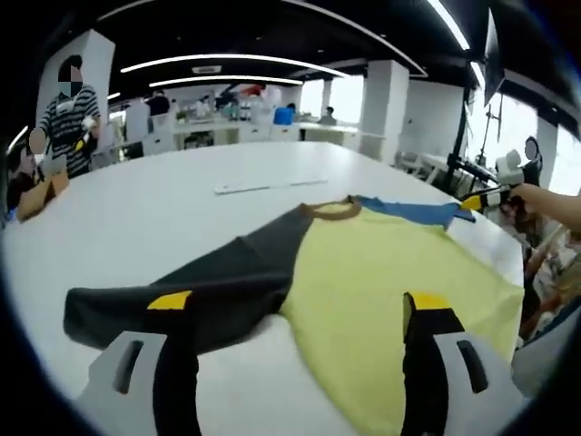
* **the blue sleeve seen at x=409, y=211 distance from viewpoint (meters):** 0.39
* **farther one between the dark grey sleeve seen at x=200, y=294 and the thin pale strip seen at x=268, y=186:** thin pale strip
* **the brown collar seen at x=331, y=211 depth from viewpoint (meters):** 0.35
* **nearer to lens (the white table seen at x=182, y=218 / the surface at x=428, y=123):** white table seen at x=182, y=218
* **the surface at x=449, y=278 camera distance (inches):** 8
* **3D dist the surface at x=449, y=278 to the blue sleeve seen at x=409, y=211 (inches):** 8
